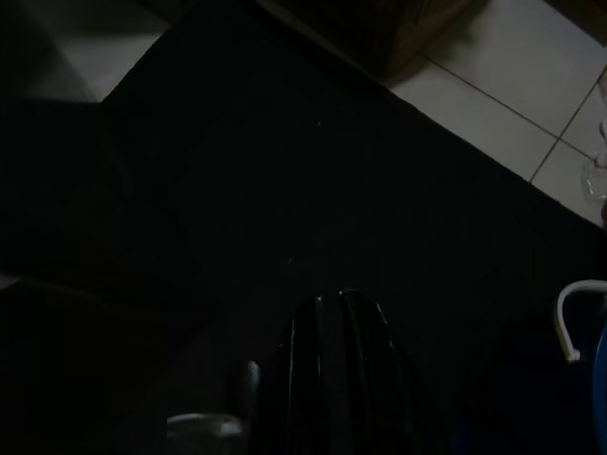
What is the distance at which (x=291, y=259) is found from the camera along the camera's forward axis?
555 millimetres

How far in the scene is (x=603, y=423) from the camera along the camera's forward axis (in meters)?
0.264

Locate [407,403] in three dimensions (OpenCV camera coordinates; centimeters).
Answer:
(1.8, 3.0, 7.0)

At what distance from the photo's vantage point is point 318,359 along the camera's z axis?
80 millimetres

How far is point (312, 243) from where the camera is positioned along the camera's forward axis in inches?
22.28

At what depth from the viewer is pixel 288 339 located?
0.282 ft

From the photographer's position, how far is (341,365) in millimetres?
78

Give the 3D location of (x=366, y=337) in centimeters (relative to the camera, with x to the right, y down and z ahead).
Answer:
(1.3, 2.2, 8.2)

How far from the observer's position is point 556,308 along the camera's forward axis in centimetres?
30.5

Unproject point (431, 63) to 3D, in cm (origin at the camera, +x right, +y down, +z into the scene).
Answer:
(21.0, -27.1, 66.8)

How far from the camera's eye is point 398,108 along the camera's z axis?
0.645 m

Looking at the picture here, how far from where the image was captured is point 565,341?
288 millimetres
